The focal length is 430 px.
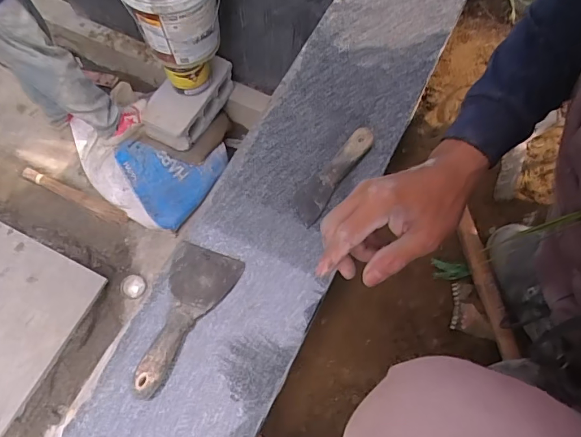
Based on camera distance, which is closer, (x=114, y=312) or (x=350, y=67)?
(x=350, y=67)

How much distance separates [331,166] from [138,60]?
1.728 metres

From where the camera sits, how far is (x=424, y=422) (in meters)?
0.210

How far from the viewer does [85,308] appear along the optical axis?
60.17 inches

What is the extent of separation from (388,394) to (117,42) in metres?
2.245

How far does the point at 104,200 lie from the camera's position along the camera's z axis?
5.653 ft

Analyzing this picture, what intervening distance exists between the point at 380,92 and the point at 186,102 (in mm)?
1201

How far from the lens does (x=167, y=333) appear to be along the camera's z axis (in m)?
0.534

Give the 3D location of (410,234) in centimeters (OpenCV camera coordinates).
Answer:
(9.7, 1.3, 35.3)

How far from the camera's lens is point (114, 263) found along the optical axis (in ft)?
5.381

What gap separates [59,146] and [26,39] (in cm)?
65.9

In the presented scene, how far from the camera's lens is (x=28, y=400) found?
55.18 inches

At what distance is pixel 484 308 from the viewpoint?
2.152 ft

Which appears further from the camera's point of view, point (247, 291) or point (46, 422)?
point (46, 422)

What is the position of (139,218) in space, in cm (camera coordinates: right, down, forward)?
(-59.1, -0.1, 170.4)

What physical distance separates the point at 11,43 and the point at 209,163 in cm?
76.4

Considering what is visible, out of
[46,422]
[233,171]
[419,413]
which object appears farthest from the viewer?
[46,422]

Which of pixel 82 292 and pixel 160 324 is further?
pixel 82 292

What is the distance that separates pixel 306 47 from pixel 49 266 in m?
1.330

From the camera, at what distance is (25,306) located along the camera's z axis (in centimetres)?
153.4

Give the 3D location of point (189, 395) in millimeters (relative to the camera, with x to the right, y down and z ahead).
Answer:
(-124, 216, 531)

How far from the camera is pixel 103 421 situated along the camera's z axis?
51.9 cm

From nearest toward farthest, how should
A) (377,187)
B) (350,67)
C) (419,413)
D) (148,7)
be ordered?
(419,413) < (377,187) < (350,67) < (148,7)
